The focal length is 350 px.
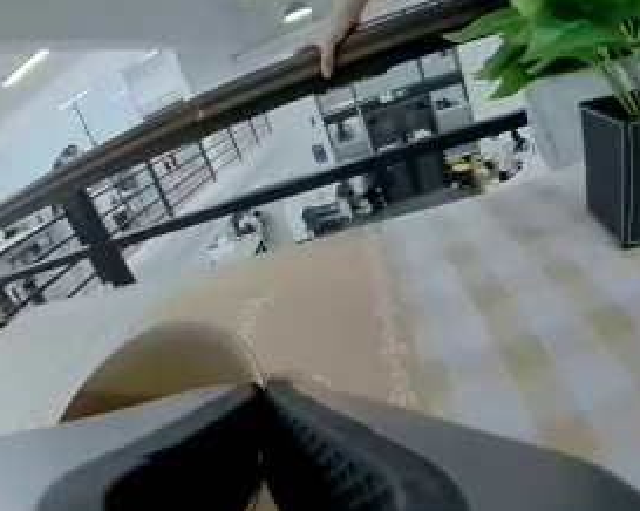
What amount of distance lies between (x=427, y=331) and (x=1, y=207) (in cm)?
112.5

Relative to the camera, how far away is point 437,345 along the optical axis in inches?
10.91

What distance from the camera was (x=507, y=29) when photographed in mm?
201

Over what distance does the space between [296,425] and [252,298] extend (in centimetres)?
34.1

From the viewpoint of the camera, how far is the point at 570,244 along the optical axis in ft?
1.03

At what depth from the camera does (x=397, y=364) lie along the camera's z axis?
27.4cm

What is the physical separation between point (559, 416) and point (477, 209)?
0.29 m

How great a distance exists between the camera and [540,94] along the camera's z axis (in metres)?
0.47

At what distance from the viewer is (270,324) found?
0.37m

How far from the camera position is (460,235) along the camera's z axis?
399mm

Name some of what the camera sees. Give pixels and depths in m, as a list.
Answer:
- railing (212, 108): 0.607 m

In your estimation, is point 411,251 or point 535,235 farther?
point 411,251

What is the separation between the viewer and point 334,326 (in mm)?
338

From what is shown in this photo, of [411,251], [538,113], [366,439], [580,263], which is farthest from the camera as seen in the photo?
[538,113]

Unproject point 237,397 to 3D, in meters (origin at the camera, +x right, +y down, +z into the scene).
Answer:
(-0.023, 0.042, 0.101)

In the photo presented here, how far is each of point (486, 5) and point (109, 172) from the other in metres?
0.81

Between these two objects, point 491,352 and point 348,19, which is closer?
point 491,352

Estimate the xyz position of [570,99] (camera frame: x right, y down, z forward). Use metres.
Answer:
(0.355, -0.202, 0.423)
